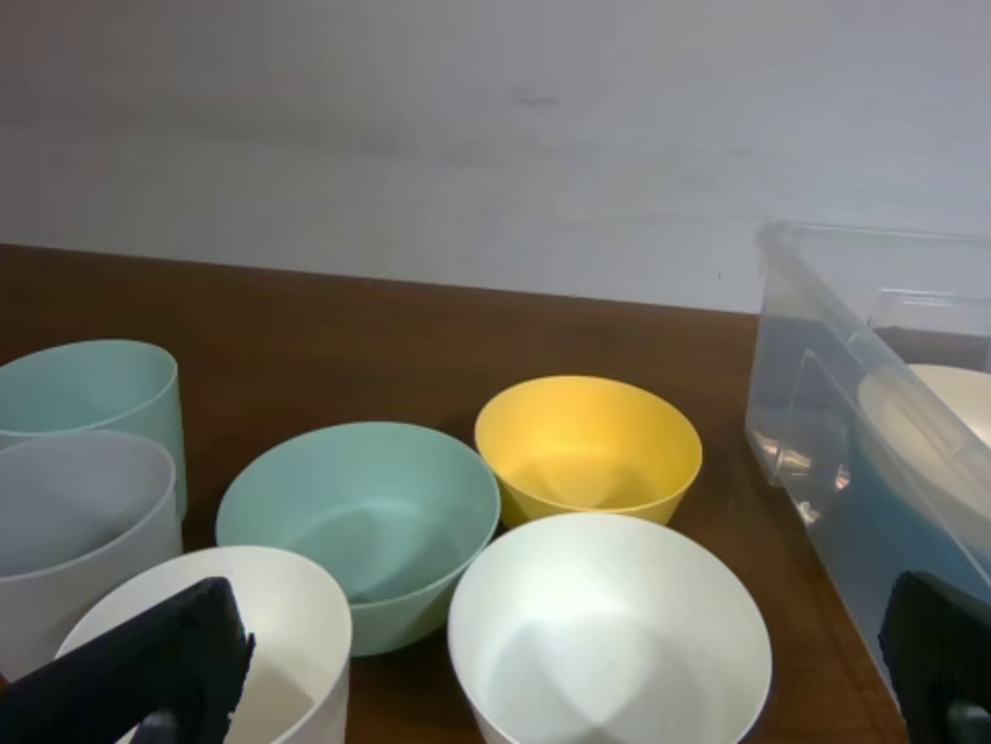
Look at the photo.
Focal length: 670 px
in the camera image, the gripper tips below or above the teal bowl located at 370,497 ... Below
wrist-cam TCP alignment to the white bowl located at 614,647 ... 1.8 centimetres right, then 16.0 centimetres down
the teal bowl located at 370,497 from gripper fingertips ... 27.5 centimetres
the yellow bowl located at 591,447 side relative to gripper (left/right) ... Right
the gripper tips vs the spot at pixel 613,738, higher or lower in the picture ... Higher
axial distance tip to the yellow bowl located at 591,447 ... 27.7 centimetres
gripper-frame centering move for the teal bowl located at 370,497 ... 10.5 centimetres left, then 13.9 centimetres down
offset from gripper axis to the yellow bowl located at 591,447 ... 1.2 centimetres right, then 14.8 centimetres down
